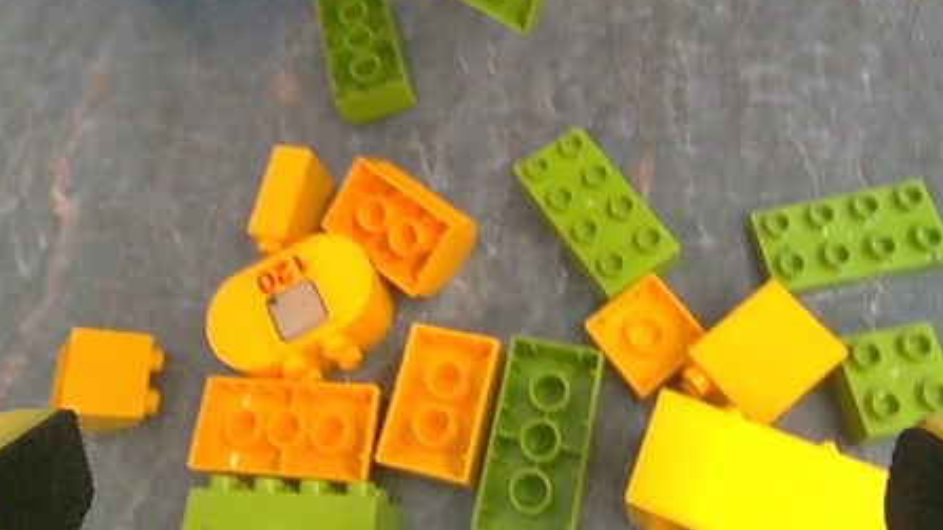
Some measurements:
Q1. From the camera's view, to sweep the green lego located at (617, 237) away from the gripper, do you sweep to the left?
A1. No

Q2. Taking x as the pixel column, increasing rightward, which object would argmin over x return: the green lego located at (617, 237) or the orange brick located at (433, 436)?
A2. The orange brick

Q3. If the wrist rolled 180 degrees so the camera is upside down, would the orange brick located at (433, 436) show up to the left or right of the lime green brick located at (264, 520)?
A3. Left

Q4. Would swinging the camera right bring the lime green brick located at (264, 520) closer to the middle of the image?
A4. No

